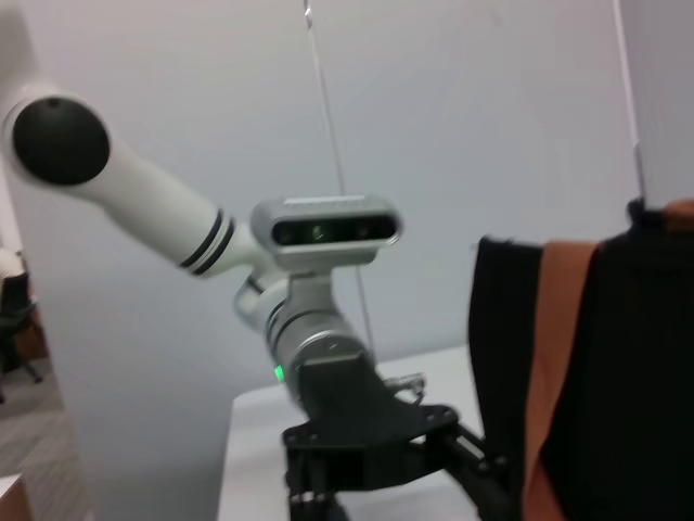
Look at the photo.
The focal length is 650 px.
<question>What distance separates the point at (503, 389) from the bag at (617, 380) in mm? Roughly is fine. Number only.</question>
<answer>69</answer>
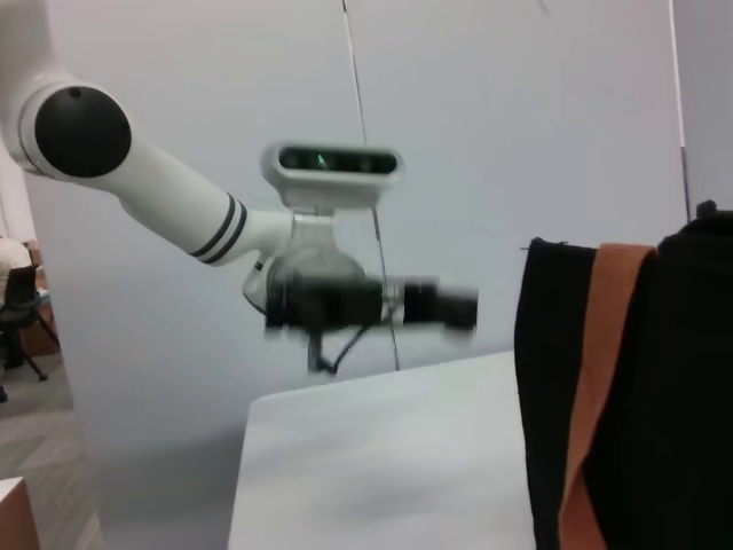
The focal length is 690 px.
<question>What distance separates the worktop at (378, 460) from the point at (490, 197) in mm? Roughly is fine. Number only.</question>
<answer>381</answer>
